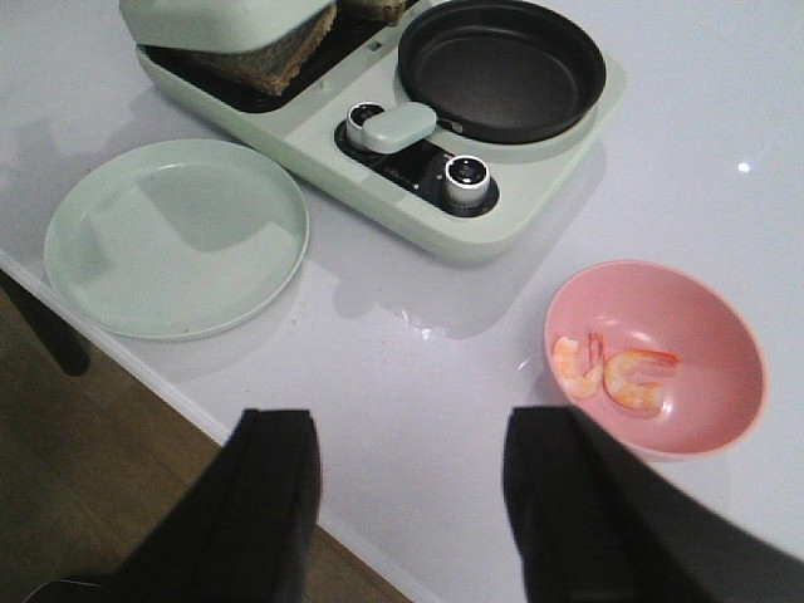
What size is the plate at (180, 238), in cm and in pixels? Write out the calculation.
Physical span ≈ 18.2 cm
Opposite edges: (45, 239), (307, 239)
Span in the image = 307 − 45 = 262 px
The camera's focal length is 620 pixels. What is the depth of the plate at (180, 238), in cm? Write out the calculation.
Distance from the camera = focal length × physical span ÷ span in the image = 620 × 18.2 ÷ 262 = 43.1 cm
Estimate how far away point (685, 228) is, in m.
0.51
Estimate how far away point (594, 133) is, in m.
0.48
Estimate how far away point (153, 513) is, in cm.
109.8
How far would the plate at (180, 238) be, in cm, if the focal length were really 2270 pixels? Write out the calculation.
Distance from the camera = focal length × physical span ÷ span in the image = 2270 × 18.2 ÷ 262 = 157.7 cm
